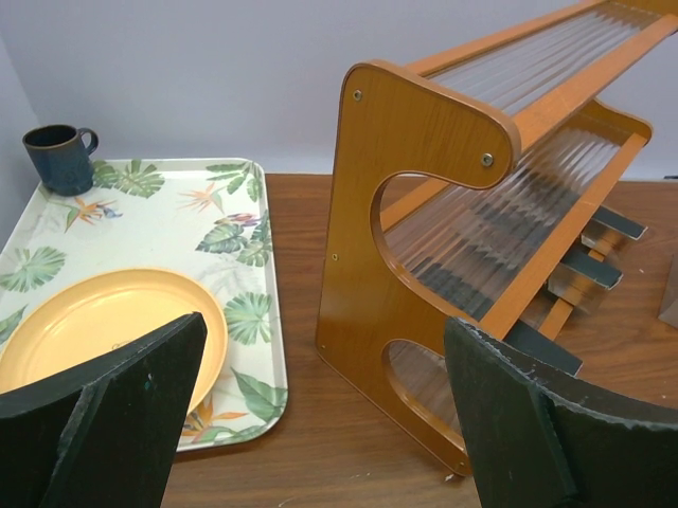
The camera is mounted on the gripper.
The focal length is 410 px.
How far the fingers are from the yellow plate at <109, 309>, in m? It measures 0.380 m.
